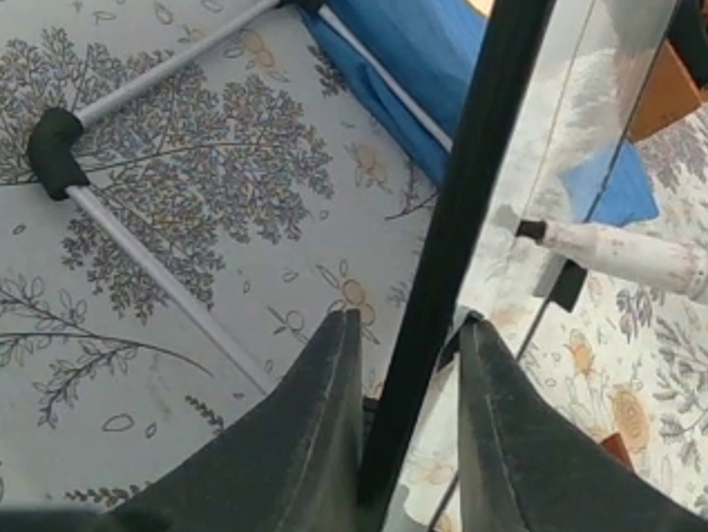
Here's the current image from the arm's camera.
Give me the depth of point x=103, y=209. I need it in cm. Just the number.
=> 26.5
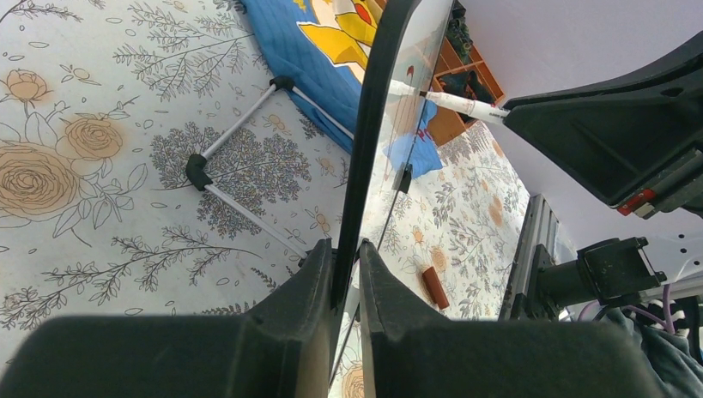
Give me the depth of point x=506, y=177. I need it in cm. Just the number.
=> 71.4
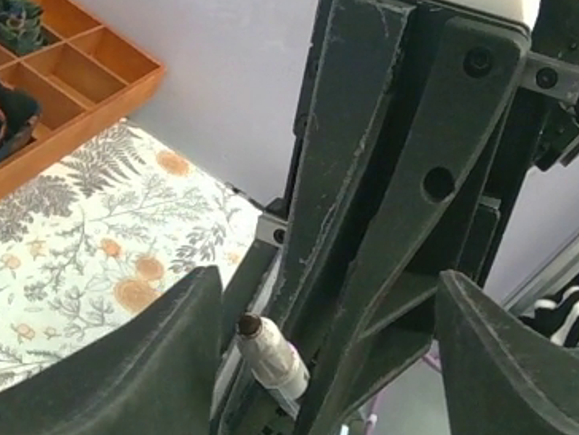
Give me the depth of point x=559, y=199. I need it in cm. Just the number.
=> 78.0
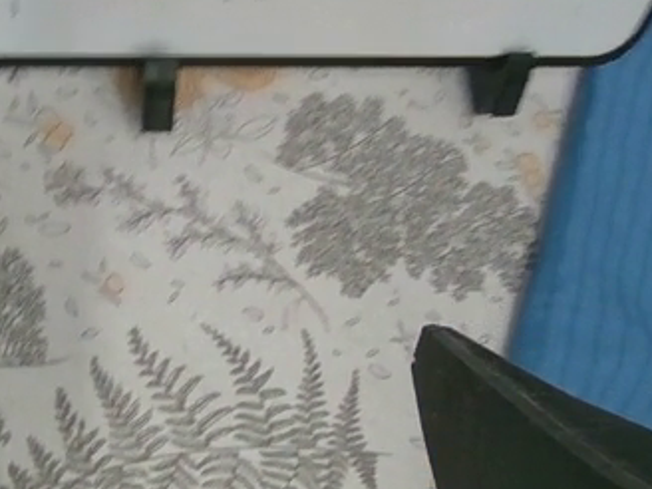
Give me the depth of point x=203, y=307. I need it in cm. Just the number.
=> 34.4
